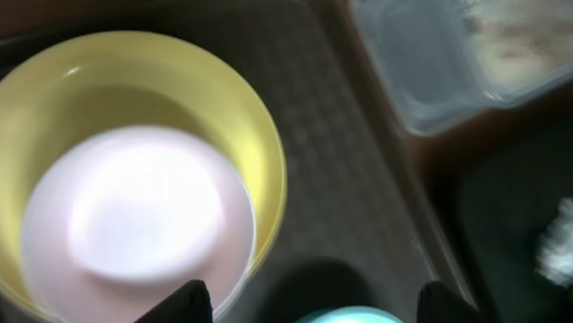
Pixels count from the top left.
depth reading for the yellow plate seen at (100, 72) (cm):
26.0
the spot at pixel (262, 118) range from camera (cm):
28.3
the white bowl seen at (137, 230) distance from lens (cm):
25.7
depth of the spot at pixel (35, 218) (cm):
22.7
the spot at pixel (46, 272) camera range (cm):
21.9
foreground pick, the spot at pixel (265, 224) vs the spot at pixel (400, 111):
spot at pixel (265, 224)
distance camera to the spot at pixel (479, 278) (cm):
30.4
